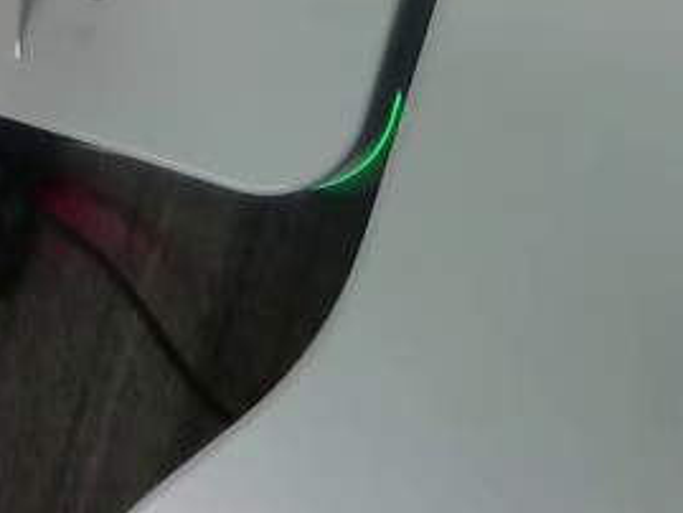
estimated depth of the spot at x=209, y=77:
26.8 in
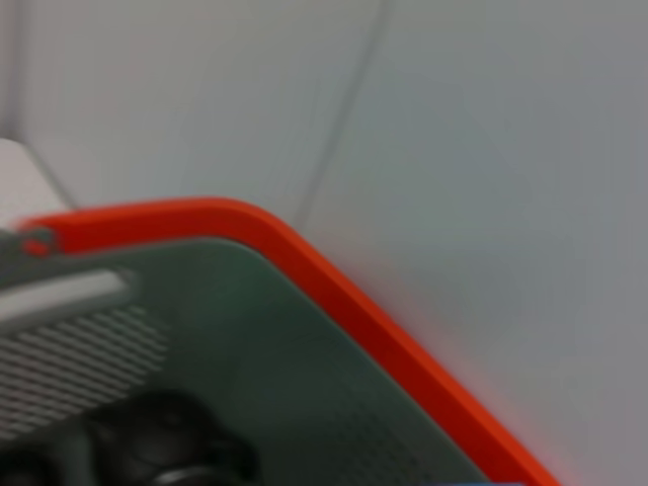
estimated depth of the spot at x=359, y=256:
13.9 in
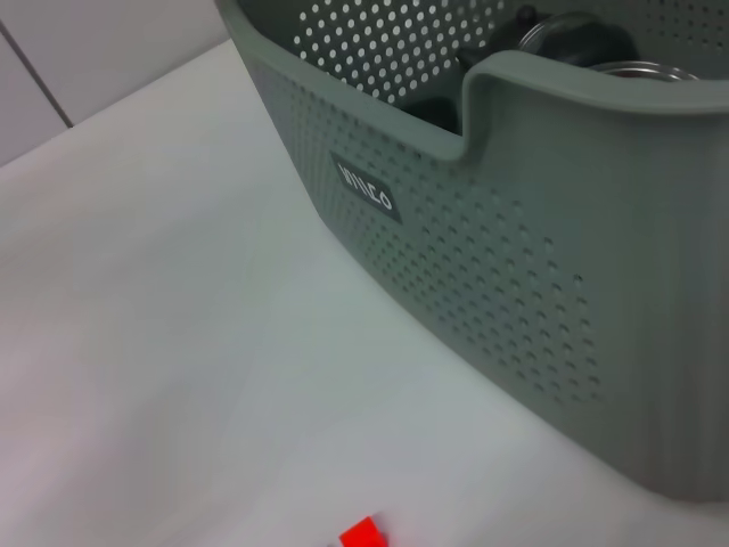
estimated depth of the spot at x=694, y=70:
17.3 in
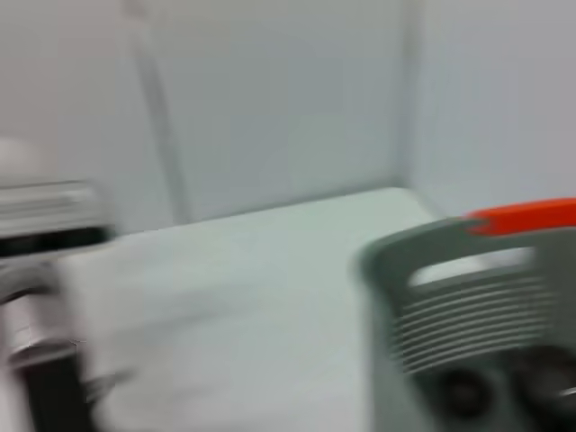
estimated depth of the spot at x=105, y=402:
21.2 in
